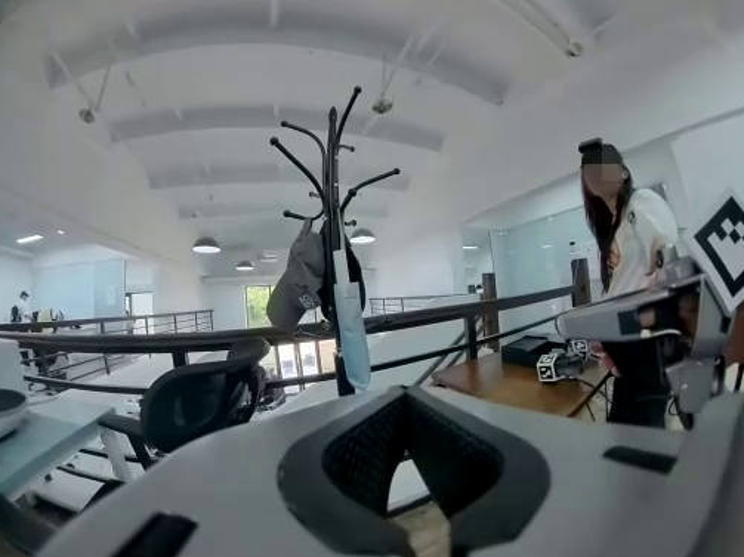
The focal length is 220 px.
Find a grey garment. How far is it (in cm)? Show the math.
Pixel: (293, 296)
Endpoints: (285, 271), (321, 286)
Span in pixels = sqrt((321 - 285)^2 + (286 - 271)^2) = 39 px
True span: about 9.6 cm
Distance from the camera = focal length * true span / span in pixels = 220 * 9.6 / 39 = 54.2 cm
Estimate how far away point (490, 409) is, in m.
0.075
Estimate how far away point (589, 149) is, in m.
0.676
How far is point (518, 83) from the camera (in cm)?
230.9
